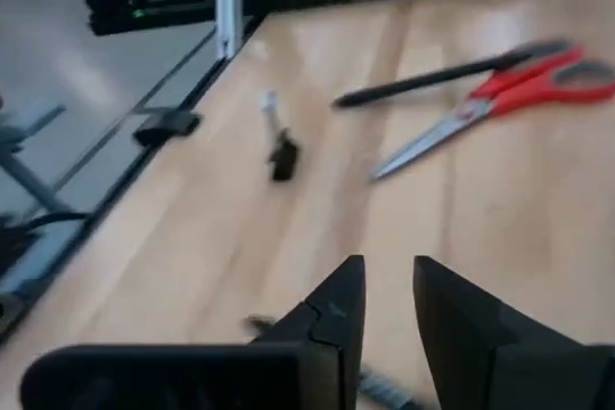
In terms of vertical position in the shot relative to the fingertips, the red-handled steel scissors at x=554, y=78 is further up.
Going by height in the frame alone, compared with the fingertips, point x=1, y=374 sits lower.
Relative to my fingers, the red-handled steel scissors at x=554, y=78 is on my right.
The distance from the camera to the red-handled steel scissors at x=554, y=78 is 24.6 cm.
